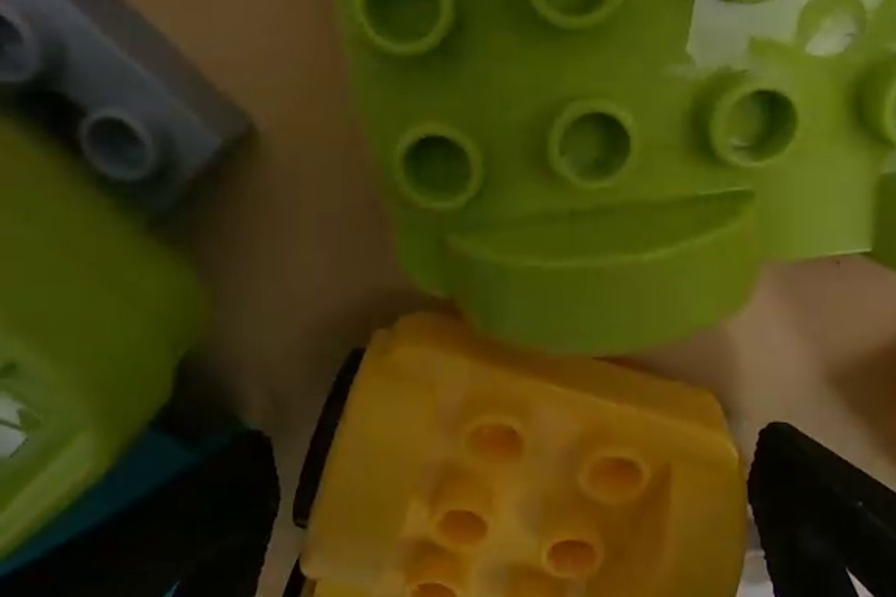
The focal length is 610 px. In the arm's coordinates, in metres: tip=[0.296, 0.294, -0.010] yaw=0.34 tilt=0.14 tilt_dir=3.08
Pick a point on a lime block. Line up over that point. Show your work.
Lime block: at (94, 314)
Spot straight below the gripper: (515, 461)
Error right in the picture ≈ -0.041 m
Error up in the picture ≈ 0.037 m
Picture right, in the arm's axes = (cos(yaw), sin(yaw)) = (cos(0.34), sin(0.34)) = (0.943, 0.333)
Picture up, in the arm's axes = (-sin(yaw), cos(yaw)) = (-0.333, 0.943)
Move = error right × picture right + error up × picture up = -0.041 × (0.943, 0.333) + 0.037 × (-0.333, 0.943) = (-0.051, 0.021) m
New position = tip + move = (0.296, 0.294) + (-0.051, 0.021) = (0.245, 0.315) m
Distance to move = √((-0.051)² + 0.021²) = 0.055 m
Lined up already (within 0.02 m)? 0.055 ≥ 0.02, so no
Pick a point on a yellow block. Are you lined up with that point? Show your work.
Yellow block: at (678, 501)
Spot straight below the gripper: (515, 461)
Error right in the picture ≈ 0.023 m
Error up in the picture ≈ 0.003 m
Picture right, in the arm's axes = (cos(yaw), sin(yaw)) = (cos(0.34), sin(0.34)) = (0.943, 0.333)
Picture up, in the arm's axes = (-sin(yaw), cos(yaw)) = (-0.333, 0.943)
Move = error right × picture right + error up × picture up = 0.023 × (0.943, 0.333) + 0.003 × (-0.333, 0.943) = (0.021, 0.010) m
New position = tip + move = (0.296, 0.294) + (0.021, 0.010) = (0.317, 0.304) m
Distance to move = √(0.021² + 0.010²) = 0.023 m
Lined up (within 0.02 m)? 0.023 ≥ 0.02, so no
